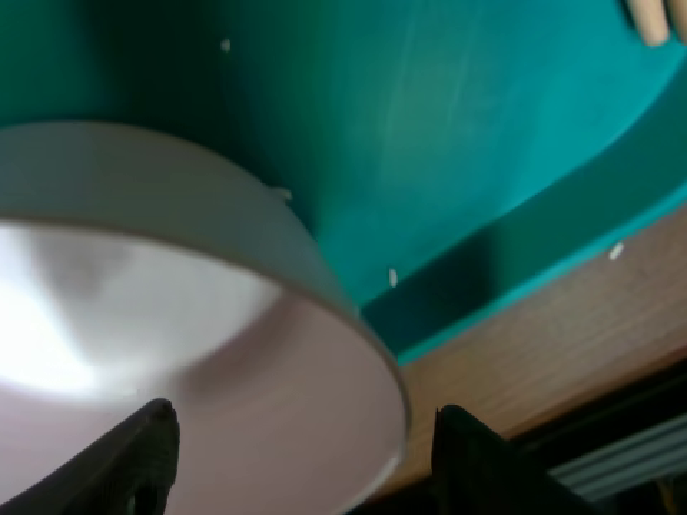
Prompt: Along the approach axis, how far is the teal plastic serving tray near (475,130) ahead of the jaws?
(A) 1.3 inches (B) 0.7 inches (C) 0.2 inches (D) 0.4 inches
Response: (A) 1.3 inches

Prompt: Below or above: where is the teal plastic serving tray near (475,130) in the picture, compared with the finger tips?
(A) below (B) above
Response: (B) above

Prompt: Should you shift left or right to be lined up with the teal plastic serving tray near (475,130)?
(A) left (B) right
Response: (B) right

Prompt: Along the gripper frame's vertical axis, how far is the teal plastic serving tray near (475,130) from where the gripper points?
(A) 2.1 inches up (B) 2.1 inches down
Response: (A) 2.1 inches up

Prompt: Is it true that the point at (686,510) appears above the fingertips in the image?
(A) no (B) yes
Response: (A) no

